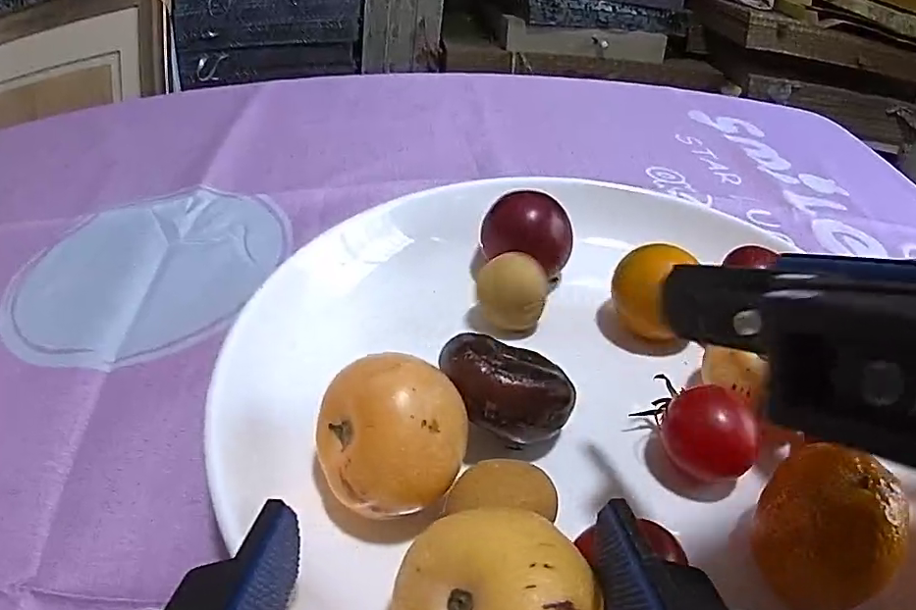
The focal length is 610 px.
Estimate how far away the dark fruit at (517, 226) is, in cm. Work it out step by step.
Physical span ~ 3.7 cm
Edges: (485, 218), (572, 241)
Apparent span = sqrt((572 - 485)**2 + (241 - 218)**2) = 90 px
Distance from the camera = focal length * physical span / apparent span = 610 * 3.7 / 90 = 25.1 cm
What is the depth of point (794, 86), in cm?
108.2
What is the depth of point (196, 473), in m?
0.19
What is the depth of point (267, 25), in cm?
105.1
